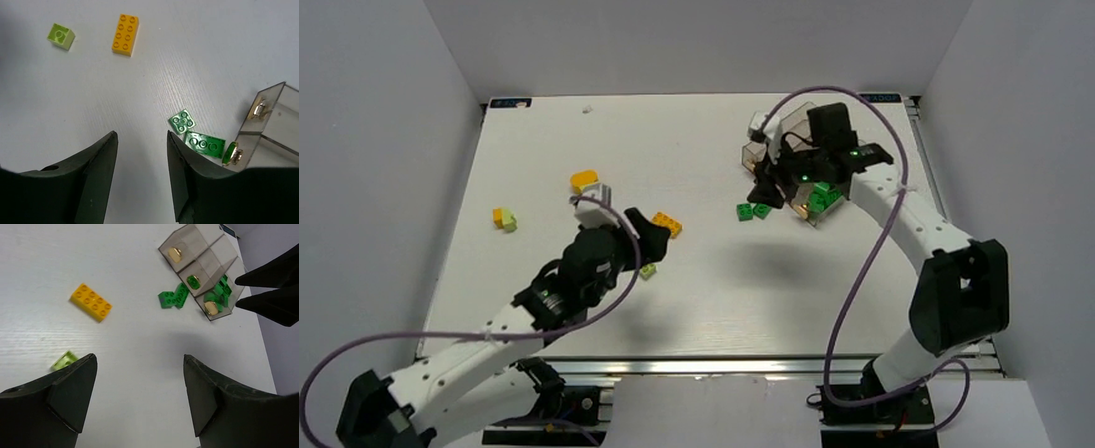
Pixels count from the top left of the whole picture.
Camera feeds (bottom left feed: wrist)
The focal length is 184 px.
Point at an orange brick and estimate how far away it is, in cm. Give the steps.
Location: (91, 302)
Edge pixels: (75, 290), (107, 315)
Size in pixels = √((107 − 75)² + (315 − 290)²) = 41 px
True size ≈ 6.3 cm
Depth = focal length × true size ÷ size in pixels = 184 × 6.3 ÷ 41 = 28.3 cm
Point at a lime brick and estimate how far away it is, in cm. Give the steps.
Location: (64, 360)
Edge pixels: (50, 369), (73, 354)
Size in pixels = √((73 − 50)² + (369 − 354)²) = 27 px
True size ≈ 4.1 cm
Depth = focal length × true size ÷ size in pixels = 184 × 4.1 ÷ 27 = 27.9 cm
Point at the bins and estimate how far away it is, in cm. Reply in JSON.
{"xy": [191, 240], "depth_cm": 54.8}
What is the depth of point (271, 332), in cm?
67.4
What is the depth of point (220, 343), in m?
0.506
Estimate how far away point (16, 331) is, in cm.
25.4
